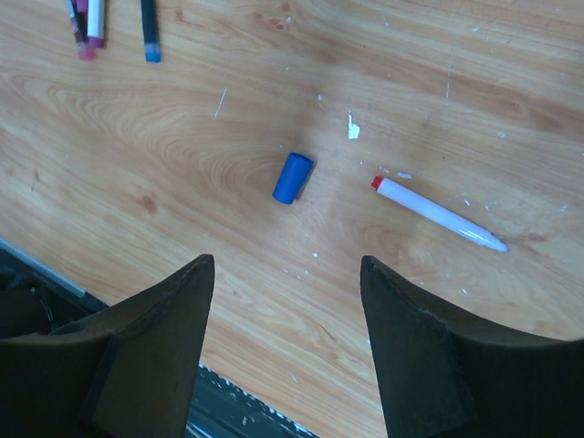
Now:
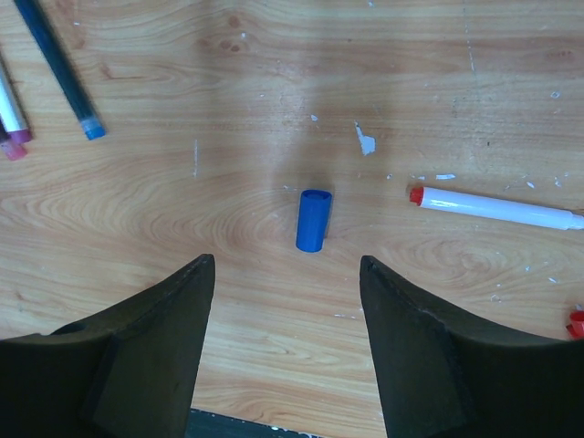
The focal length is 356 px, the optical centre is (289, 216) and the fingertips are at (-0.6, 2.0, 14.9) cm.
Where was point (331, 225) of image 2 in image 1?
[306, 189]
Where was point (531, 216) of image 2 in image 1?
[460, 228]
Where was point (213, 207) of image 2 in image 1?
[220, 146]
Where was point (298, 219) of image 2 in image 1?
[280, 175]
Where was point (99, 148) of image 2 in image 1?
[150, 71]
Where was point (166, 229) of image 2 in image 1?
[176, 153]
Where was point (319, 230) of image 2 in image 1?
[294, 190]
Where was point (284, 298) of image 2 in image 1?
[247, 242]
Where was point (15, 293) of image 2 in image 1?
[35, 172]
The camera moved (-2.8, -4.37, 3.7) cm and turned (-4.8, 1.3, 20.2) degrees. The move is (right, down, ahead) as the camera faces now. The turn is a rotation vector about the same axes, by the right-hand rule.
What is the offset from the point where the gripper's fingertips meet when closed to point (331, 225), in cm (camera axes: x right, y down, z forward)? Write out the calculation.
In image 1: (306, 189)
Lens distortion: small
Corrected for the turn = (306, 189) rotated by (4.8, -1.3, -20.2) degrees = (282, 157)
Parallax in y = 157 - 225 = -68 px
Pixels from centre = 157 - 216 = -59 px
Depth = (focal length * move down - pixels from centre * move ahead) / parallax = (356 * (-4.37) - (-59) * 3.7) / (-68) = (-1555.72 - (-218.3)) / (-68) = -1337.42 / (-68) = 19.7 cm
Right of the camera = (x - centre x) * depth / focal length = (331 - 289) * 19.7 / 356 = 2.3 cm
Down from the camera = (y - centre y) * depth / focal length = (225 - 216) * 19.7 / 356 = 0.5 cm
Offset = (right, down, depth) - fingertips = (2.3, 0.5, 19.7) - (-0.6, 2.0, 14.9) = (2.9, -1.5, 4.8) cm
Between the fingers? no
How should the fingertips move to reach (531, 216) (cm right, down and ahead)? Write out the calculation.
In image 1: (460, 228)
Lens distortion: small
Corrected for the turn = (460, 228) rotated by (4.8, -1.3, -20.2) degrees = (440, 141)
Parallax in x = 440 - 531 = -91 px
Pixels from centre = 440 - 289 = 151 px
Depth = (focal length * move right - pixels from centre * move ahead) / parallax = (356 * (-2.8) - 151 * 3.7) / (-91) = (-996.8 - 558.7) / (-91) = -1555.5 / (-91) = 17.1 cm
Right of the camera ≈ 11.8 cm
Down from the camera ≈ 0.0 cm
Offset = (right, down, depth) - fingertips = (11.8, 0.0, 17.1) - (-0.6, 2.0, 14.9) = (12.4, -2.0, 2.2) cm
Between the fingers? no
